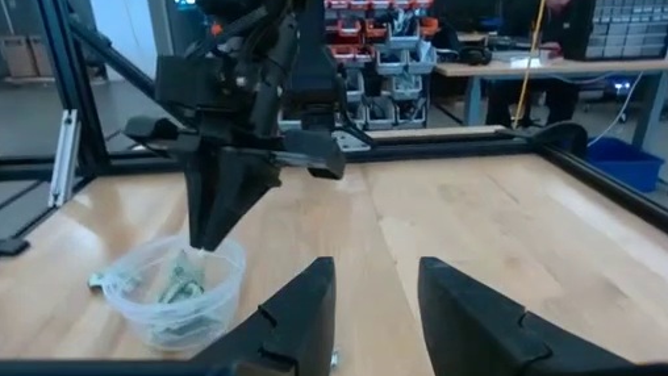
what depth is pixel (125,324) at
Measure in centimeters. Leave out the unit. 34.6
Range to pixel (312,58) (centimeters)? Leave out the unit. 62.4
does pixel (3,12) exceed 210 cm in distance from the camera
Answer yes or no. Yes.
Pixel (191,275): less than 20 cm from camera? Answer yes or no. No.
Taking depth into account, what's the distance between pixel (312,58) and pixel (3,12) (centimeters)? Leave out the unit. 541.9
